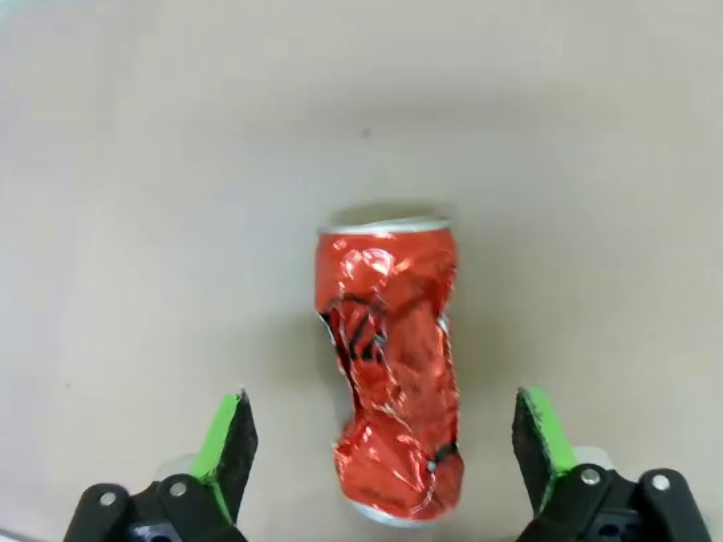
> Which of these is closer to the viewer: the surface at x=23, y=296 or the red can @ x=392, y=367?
The red can @ x=392, y=367
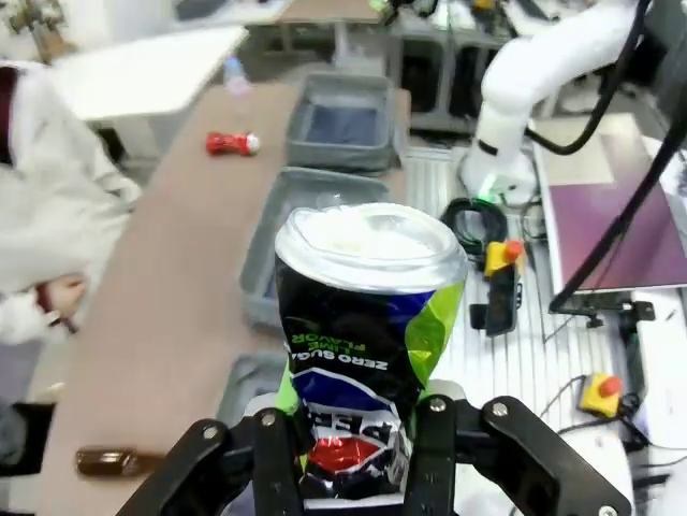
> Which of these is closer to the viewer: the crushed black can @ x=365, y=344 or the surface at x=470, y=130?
The crushed black can @ x=365, y=344
